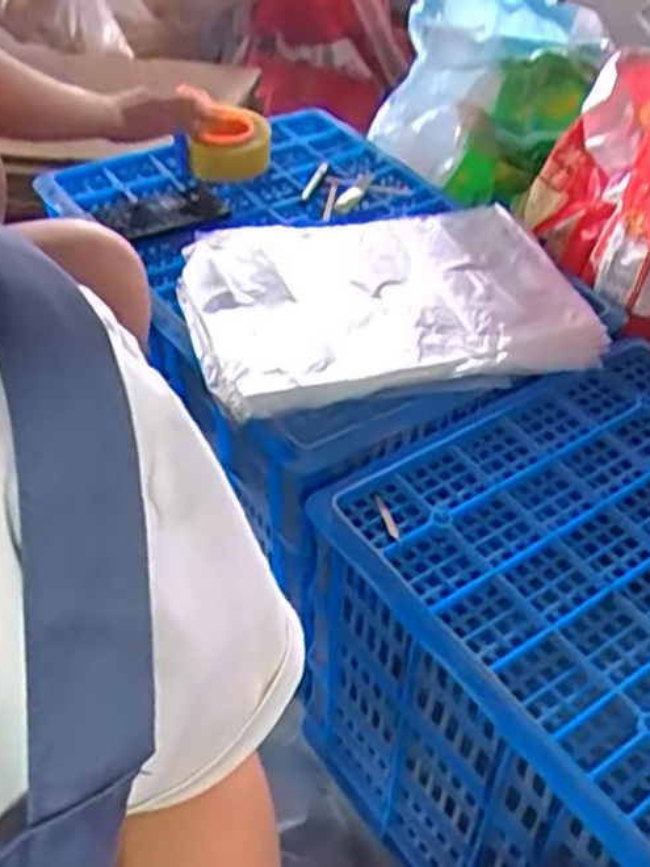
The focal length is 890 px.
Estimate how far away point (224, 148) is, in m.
1.22
